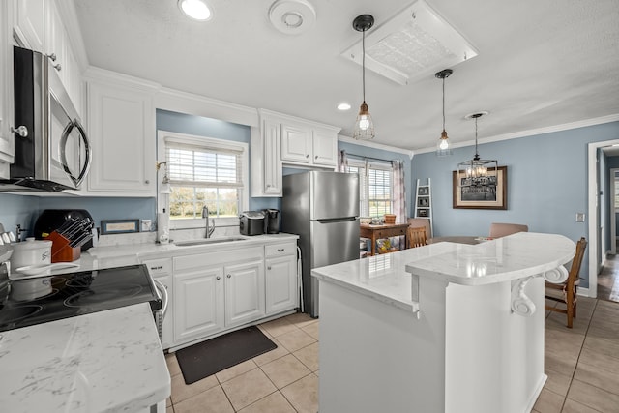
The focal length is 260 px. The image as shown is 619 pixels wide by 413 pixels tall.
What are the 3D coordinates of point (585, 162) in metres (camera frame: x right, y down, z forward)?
(3.74, -0.60, 3.58)

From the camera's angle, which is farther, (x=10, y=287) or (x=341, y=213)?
(x=341, y=213)

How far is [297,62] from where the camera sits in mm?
2092

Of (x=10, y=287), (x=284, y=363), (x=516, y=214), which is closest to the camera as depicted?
(x=10, y=287)

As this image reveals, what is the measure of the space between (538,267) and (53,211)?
2836mm

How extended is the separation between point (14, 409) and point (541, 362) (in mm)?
2685

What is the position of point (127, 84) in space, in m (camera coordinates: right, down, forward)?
(-1.57, -1.05, 2.28)

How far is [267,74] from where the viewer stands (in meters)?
2.29

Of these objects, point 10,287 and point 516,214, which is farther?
point 516,214

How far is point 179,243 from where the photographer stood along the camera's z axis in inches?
106

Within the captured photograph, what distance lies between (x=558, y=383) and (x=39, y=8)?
365cm

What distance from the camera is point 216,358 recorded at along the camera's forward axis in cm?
223

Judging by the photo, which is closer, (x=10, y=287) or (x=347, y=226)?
(x=10, y=287)

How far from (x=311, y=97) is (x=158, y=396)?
2713mm

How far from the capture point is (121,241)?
2.45m

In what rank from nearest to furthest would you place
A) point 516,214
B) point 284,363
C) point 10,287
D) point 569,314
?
point 10,287 < point 284,363 < point 569,314 < point 516,214

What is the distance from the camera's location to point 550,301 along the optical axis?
11.2ft

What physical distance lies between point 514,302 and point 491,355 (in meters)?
0.31

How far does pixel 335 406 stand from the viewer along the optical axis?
1.38 meters

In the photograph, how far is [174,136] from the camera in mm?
2756

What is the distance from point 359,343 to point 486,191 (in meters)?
4.34

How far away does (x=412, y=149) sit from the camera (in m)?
5.41

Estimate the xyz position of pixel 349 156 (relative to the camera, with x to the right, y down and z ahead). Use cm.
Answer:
(67, -85, 445)
